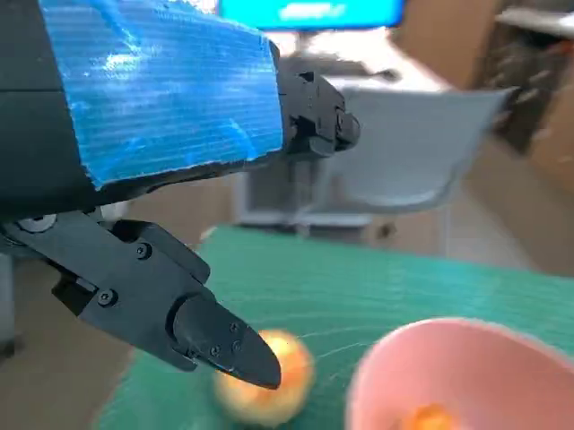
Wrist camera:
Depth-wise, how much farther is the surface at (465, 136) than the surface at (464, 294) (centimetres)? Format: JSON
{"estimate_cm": 38.3}
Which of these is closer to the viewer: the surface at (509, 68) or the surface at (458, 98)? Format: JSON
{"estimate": "surface at (458, 98)"}
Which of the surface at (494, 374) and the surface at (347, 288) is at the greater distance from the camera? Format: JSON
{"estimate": "surface at (347, 288)"}
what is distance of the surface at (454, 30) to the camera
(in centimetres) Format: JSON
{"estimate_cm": 218.8}
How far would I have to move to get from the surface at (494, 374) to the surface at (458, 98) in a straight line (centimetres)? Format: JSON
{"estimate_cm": 64.4}
